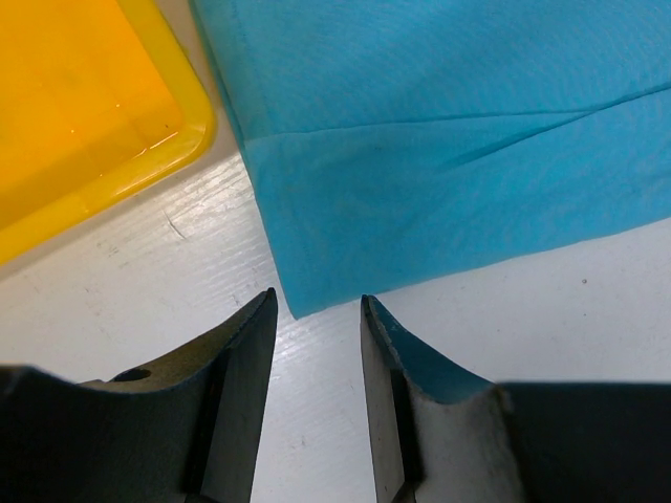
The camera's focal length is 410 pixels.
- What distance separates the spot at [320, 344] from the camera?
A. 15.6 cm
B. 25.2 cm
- B
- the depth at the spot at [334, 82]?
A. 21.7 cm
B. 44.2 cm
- A
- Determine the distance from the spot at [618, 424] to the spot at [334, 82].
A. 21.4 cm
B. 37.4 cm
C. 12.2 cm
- A
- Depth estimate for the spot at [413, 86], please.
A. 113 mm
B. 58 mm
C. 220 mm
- C
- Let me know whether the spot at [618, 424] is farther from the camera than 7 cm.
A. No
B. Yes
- A
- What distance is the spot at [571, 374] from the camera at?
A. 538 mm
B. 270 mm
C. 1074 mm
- B
